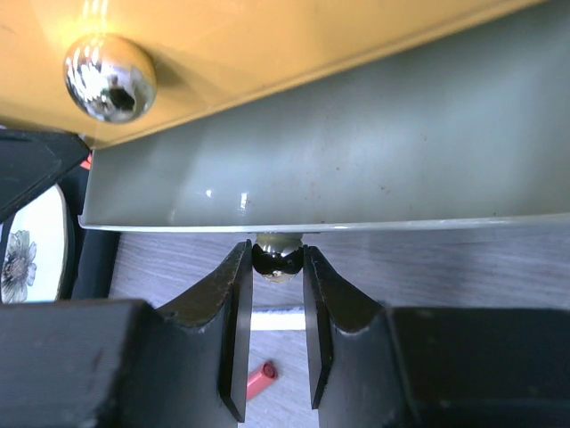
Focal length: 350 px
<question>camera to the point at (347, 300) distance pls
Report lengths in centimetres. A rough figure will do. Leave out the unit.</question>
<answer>9</answer>
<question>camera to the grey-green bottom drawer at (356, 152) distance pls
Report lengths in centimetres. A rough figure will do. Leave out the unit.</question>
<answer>17</answer>
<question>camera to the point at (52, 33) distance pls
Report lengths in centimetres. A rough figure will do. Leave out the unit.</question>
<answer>8</answer>
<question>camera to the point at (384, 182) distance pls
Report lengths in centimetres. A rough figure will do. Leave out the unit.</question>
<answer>16</answer>
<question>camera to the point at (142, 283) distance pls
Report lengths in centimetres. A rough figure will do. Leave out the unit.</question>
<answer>31</answer>
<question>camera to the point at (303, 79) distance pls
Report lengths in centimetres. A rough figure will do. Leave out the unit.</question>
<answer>10</answer>
